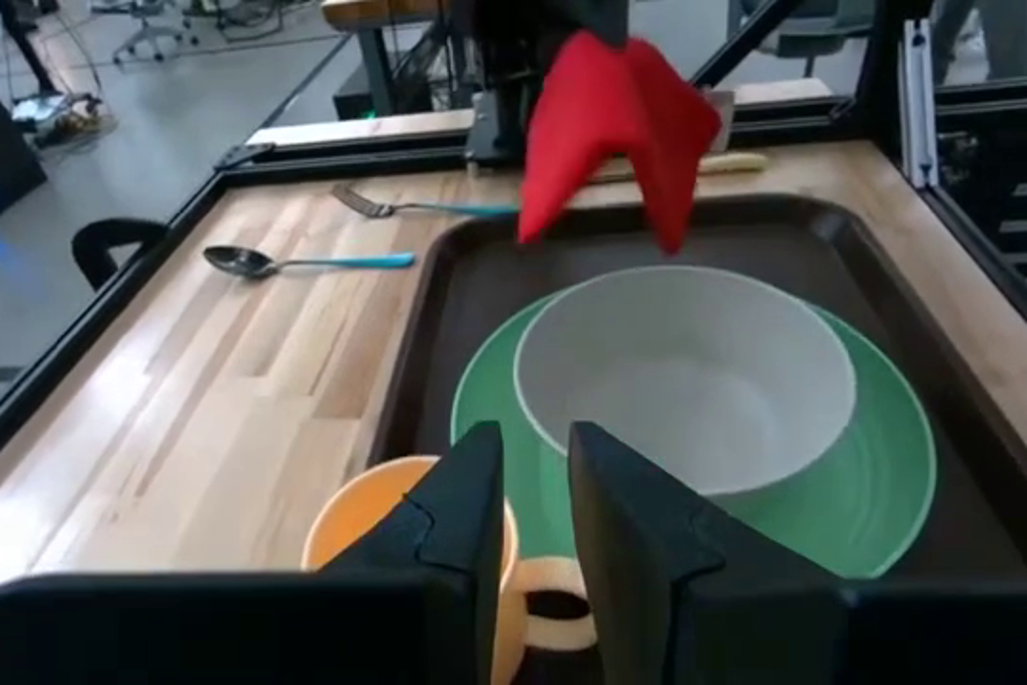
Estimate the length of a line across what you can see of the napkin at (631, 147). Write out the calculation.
Real span ~ 10.9 cm
Edge pixels: (530, 133), (700, 157)
Apparent span = sqrt((700 - 530)**2 + (157 - 133)**2) = 172 px
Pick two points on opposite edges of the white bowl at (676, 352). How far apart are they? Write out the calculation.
Real span ~ 16.8 cm
Edge pixels: (527, 329), (847, 420)
Apparent span = sqrt((847 - 527)**2 + (420 - 329)**2) = 333 px
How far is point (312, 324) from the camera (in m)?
0.514
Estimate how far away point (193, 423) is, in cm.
44.0
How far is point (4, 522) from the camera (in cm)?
39.1
